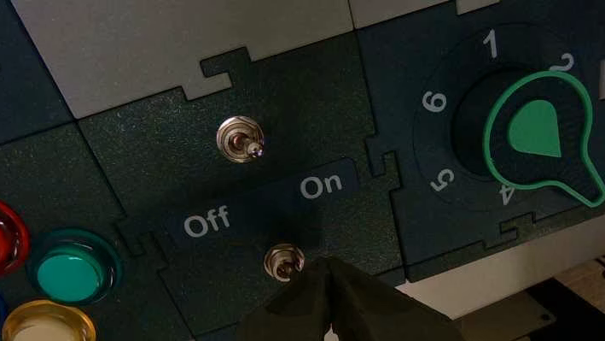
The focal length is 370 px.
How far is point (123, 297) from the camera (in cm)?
15.0
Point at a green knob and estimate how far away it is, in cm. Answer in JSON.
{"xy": [541, 132], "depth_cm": 12.8}
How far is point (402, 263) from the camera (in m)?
0.166
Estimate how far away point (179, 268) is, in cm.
14.9
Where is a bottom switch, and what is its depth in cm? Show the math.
Position in the image: (284, 261)
Edges: (272, 276), (296, 246)
Size in the image = sqrt((296 - 272)^2 + (276 - 246)^2) = 38 px
Physical size: about 1.6 cm
Distance = focal length * physical size / size in the image = 370 * 1.6 / 38 = 15.6 cm
